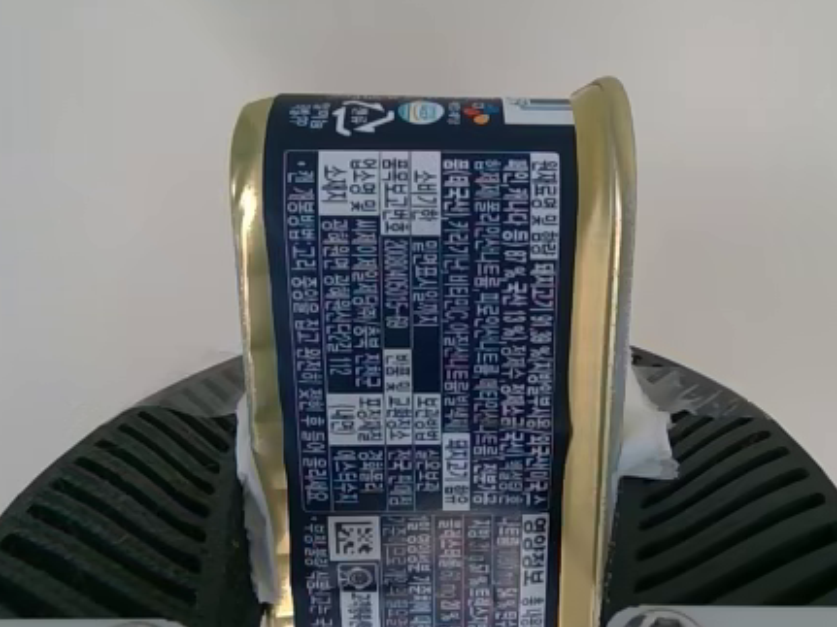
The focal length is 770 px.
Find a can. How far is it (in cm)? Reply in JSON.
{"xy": [435, 245], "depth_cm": 8.7}
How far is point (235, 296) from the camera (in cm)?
23.7
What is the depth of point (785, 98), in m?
0.26
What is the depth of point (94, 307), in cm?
22.9
